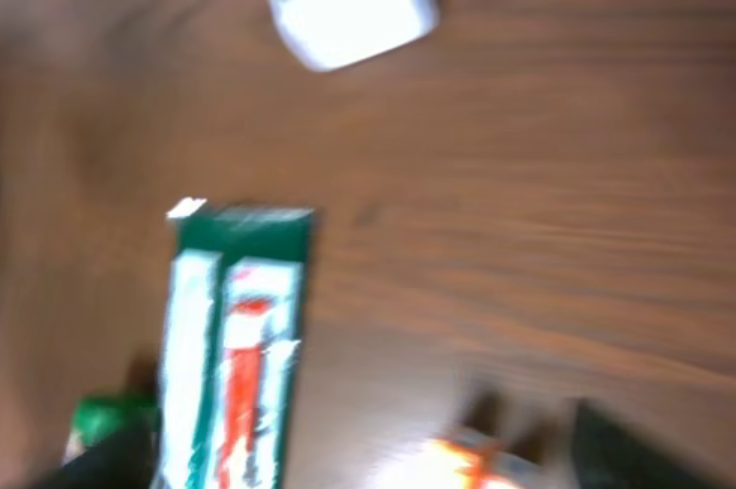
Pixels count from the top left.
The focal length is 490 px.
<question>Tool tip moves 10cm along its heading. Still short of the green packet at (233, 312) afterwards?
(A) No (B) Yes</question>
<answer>B</answer>
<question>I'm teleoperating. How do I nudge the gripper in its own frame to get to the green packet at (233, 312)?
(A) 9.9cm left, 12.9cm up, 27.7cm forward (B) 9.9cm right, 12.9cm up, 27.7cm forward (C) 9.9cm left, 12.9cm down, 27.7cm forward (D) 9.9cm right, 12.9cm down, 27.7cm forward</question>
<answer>C</answer>
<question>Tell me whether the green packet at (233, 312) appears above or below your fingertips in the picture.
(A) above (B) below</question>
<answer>A</answer>
